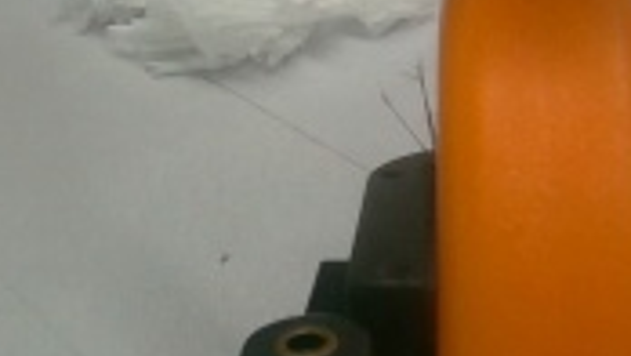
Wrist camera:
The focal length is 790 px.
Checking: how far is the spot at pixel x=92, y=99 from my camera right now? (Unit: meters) 0.292 m
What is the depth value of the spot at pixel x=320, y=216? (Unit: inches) 9.1 in
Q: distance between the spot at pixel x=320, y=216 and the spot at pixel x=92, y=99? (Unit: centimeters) 10.6 cm
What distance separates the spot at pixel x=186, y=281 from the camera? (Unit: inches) 9.0 in
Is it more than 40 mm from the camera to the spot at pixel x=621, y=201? Yes
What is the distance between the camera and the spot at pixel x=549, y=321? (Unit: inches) 2.8 in
